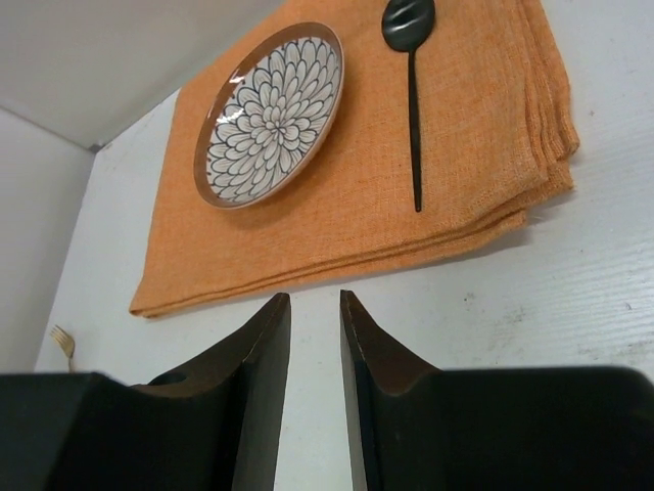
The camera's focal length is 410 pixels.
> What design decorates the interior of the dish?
The interior bears a flower-like design of layered white petals with dark outlines.
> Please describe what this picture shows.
The picture shows a gripper above a white surface on which a folded orange cloth holds a patterned dish and a black spoon, with a small fork lying off to the left.
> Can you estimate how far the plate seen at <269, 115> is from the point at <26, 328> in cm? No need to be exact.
63
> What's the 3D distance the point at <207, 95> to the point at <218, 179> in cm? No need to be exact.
18
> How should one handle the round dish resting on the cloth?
It should be gripped gently by its rim and kept steady, as it may be breakable.
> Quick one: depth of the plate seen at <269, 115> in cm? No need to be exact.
44
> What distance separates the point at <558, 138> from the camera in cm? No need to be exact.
24
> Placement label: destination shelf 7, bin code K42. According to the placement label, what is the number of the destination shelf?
Shelf 7.
